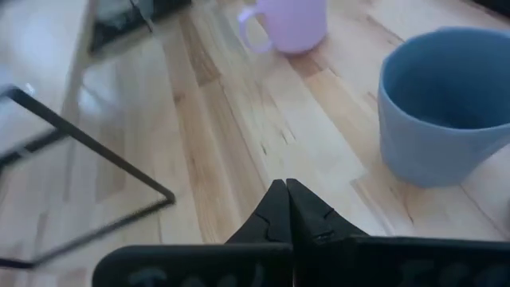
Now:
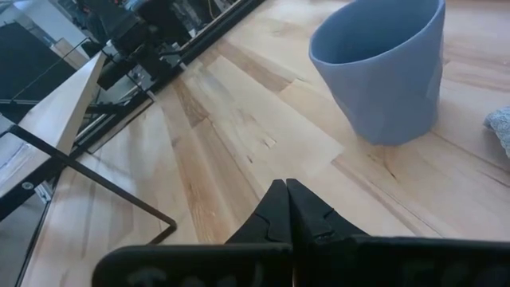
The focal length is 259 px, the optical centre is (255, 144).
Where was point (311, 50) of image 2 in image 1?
[382, 78]
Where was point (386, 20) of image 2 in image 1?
[467, 63]
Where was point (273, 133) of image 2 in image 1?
[293, 127]
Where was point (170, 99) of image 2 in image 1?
[174, 38]
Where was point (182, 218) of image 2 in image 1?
[182, 193]
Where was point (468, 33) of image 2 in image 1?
out of view
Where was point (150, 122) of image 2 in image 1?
[147, 60]
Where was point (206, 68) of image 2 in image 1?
[222, 12]
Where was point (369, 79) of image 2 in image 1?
[439, 143]
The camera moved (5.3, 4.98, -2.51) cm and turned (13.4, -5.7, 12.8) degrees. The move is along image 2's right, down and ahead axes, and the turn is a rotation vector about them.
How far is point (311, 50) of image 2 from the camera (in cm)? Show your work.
Match in image 1: (382, 78)
Lens distortion: small
With the camera's turn undone = (382, 78) rotated by (-13.4, 5.7, -12.8) degrees = (397, 108)
Disparity in x = 397 - 311 = 86 px
Pixels from centre = 397 - 255 = 142 px
Depth = (focal length * move right - pixels from centre * move ahead) / disparity = (259 * 5.3 - 142 * (-2.51)) / 86 = (1372.7 - (-356.42)) / 86 = 1729.12 / 86 = 20.1 cm
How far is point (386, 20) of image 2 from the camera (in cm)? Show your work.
Match in image 1: (467, 63)
Lens distortion: small
With the camera's turn undone = (467, 63) rotated by (-13.4, 5.7, -12.8) degrees = (479, 74)
Disparity in x = 479 - 386 = 93 px
Pixels from centre = 479 - 255 = 224 px
Depth = (focal length * move right - pixels from centre * move ahead) / disparity = (259 * 5.3 - 224 * (-2.51)) / 93 = (1372.7 - (-562.24)) / 93 = 1934.94 / 93 = 20.8 cm
